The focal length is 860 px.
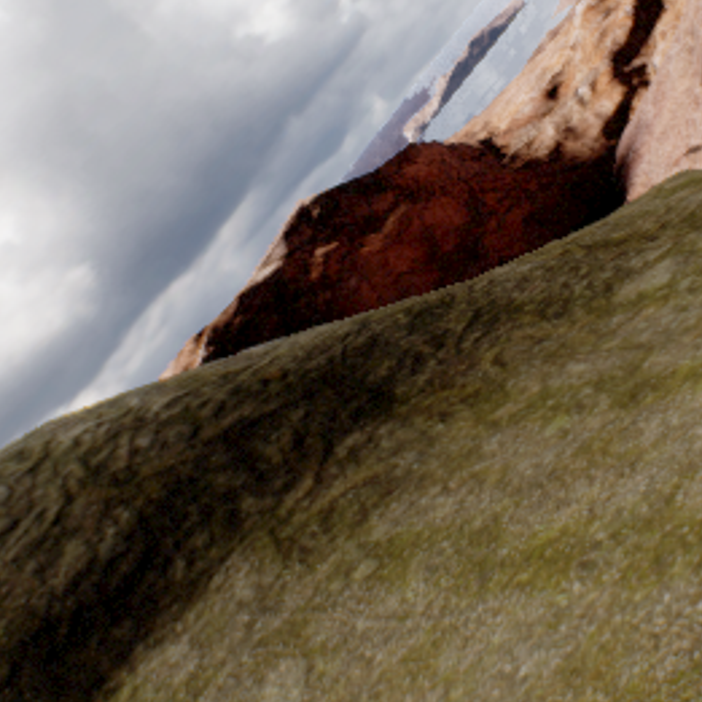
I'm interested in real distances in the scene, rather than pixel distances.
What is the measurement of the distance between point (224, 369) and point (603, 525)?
13.5m

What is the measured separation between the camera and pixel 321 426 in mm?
16110

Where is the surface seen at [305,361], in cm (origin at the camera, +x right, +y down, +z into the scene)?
(-87, 8, 1865)

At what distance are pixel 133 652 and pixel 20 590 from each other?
9.59ft

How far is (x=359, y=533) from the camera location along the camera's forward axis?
1315cm

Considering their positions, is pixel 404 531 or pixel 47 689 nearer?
pixel 404 531

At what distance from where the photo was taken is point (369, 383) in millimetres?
16785

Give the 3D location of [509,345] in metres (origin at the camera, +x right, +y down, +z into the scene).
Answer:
(2.96, -0.17, 15.84)

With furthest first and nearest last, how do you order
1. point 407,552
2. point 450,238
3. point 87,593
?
point 450,238 > point 87,593 > point 407,552

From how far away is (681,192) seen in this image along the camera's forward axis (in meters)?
19.5

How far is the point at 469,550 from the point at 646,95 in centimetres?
3011

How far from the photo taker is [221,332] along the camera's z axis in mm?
29188

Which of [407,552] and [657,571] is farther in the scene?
[407,552]

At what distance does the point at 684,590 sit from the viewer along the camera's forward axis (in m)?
6.30

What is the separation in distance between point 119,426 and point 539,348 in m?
8.94

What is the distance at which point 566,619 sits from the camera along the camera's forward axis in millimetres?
7537

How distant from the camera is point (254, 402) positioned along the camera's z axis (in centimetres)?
1754

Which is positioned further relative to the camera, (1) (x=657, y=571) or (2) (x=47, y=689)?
(2) (x=47, y=689)

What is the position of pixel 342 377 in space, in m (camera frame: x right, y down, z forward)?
(-0.07, 0.40, 17.36)

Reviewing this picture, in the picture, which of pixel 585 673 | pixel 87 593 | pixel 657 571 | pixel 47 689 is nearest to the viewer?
pixel 585 673

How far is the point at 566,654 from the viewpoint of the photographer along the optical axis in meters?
6.98

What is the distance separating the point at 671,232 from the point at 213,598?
1089 centimetres

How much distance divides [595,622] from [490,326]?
10164 mm
